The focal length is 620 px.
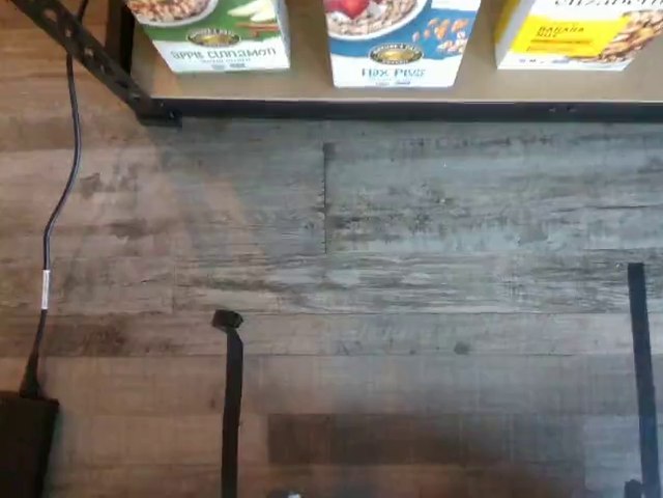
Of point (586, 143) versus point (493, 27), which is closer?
point (493, 27)

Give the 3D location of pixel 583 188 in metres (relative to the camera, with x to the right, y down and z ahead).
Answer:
(0.278, -0.082, 0.719)

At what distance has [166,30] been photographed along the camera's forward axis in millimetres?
570

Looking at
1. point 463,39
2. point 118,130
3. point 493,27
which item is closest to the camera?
point 463,39

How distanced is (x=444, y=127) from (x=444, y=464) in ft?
1.260

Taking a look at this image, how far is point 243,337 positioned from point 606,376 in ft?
1.344

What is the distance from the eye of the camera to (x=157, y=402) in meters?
0.723

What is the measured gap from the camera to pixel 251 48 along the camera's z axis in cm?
60.7

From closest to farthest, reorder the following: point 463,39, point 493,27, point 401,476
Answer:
point 463,39, point 493,27, point 401,476

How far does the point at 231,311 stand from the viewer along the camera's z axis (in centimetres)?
72.6

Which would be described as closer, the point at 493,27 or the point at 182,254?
the point at 493,27

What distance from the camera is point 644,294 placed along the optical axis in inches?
27.72

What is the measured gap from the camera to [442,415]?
27.71 inches

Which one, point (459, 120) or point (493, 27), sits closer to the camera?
point (493, 27)

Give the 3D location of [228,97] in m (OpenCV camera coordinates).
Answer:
(-0.119, -0.173, 0.667)

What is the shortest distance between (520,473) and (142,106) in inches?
22.79

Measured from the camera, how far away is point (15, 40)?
0.773m

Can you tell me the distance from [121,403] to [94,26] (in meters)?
0.446

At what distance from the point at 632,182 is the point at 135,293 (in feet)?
1.929

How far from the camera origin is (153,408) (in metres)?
0.723

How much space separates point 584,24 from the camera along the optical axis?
55.1 cm

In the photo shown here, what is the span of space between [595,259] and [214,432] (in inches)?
18.66

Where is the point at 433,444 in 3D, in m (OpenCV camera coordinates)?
(0.104, 0.206, 0.702)
